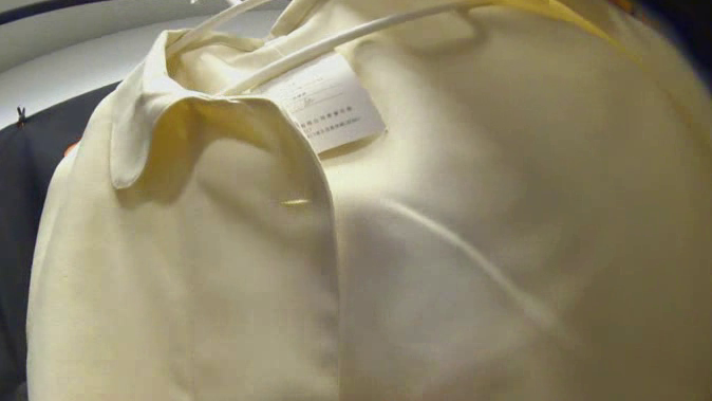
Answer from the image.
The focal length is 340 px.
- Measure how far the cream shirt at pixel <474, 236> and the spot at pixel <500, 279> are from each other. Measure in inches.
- 0.8 in
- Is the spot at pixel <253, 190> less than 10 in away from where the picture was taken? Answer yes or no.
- yes
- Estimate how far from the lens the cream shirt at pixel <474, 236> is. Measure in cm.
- 12.4 cm
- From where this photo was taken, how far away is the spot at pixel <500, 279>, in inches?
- 4.6 in
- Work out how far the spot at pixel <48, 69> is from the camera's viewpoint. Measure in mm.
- 1024 mm
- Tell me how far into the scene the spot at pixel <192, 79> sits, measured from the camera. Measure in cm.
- 19.8 cm
